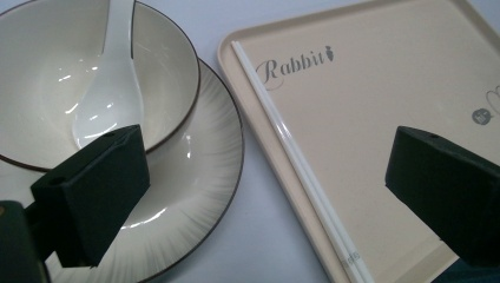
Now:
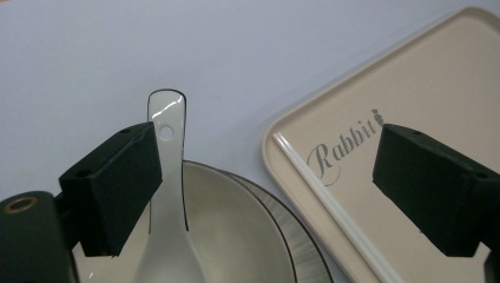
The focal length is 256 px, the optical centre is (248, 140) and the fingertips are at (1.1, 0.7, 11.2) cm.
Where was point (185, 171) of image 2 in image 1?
[138, 11]
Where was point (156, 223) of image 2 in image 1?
[108, 47]
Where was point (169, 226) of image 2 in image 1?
[116, 51]
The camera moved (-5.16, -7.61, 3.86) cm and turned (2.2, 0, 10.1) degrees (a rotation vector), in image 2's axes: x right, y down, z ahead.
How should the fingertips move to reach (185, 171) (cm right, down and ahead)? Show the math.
In image 1: (138, 11)
Lens distortion: small
With the camera's turn undone = (138, 11) rotated by (-2.2, 0, -10.1) degrees = (120, 44)
Disparity in y = 44 - 171 = -127 px
Pixels from centre = 44 - 140 = -96 px
Depth = (focal length × move down - pixels from centre × move ahead) / disparity = (256 × (-7.61) - (-96) × 3.86) / (-127) = (-1948.16 - (-370.56)) / (-127) = -1577.6 / (-127) = 12.4 cm
Right of the camera = (x - centre x) × depth / focal length = (185 - 248) × 12.4 / 256 = -3.1 cm
Down from the camera = (y - centre y) × depth / focal length = (171 - 140) × 12.4 / 256 = 1.5 cm
Offset = (right, down, depth) - fingertips = (-3.1, 1.5, 12.4) - (1.1, 0.7, 11.2) = (-4.2, 0.8, 1.2) cm
Between the fingers? maybe
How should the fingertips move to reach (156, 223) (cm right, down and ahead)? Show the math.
In image 1: (108, 47)
Lens distortion: small
With the camera's turn undone = (108, 47) rotated by (-2.2, 0, -10.1) degrees = (96, 83)
Disparity in y = 83 - 223 = -140 px
Pixels from centre = 83 - 140 = -57 px
Depth = (focal length × move down - pixels from centre × move ahead) / disparity = (256 × (-7.61) - (-57) × 3.86) / (-140) = (-1948.16 - (-220.02)) / (-140) = -1728.14 / (-140) = 12.3 cm
Right of the camera = (x - centre x) × depth / focal length = (156 - 248) × 12.3 / 256 = -4.4 cm
Down from the camera = (y - centre y) × depth / focal length = (223 - 140) × 12.3 / 256 = 4.0 cm
Offset = (right, down, depth) - fingertips = (-4.4, 4.0, 12.3) - (1.1, 0.7, 11.2) = (-5.5, 3.3, 1.1) cm
Between the fingers? no
